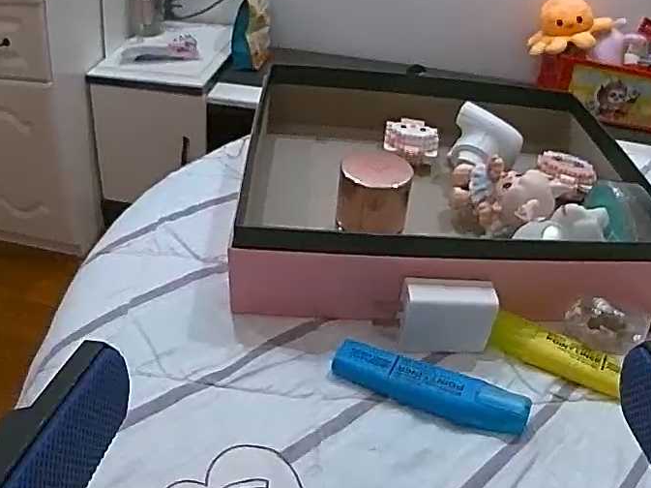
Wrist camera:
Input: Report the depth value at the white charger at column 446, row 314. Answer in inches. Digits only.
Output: 11.9
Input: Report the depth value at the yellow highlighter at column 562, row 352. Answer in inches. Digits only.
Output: 12.0
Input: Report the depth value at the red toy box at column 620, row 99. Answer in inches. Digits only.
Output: 53.6
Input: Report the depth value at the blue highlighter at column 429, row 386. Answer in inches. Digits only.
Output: 10.9
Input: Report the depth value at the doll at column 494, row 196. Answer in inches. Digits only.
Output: 15.4
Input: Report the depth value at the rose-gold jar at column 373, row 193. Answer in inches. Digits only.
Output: 13.9
